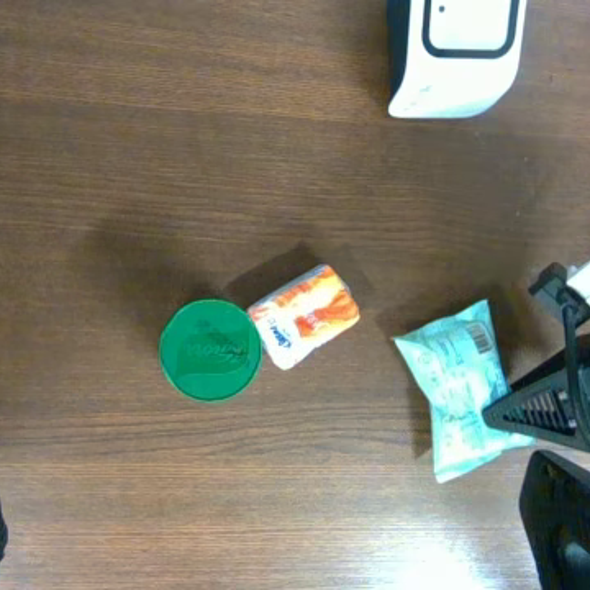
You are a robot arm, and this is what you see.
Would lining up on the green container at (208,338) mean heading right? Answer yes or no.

no

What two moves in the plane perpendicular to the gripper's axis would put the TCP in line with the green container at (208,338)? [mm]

35 millimetres left; 102 millimetres down

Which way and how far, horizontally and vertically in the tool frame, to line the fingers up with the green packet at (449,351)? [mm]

145 millimetres right; 149 millimetres down

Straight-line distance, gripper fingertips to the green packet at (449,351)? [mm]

352 millimetres

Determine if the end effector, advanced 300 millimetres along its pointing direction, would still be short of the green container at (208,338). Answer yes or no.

no

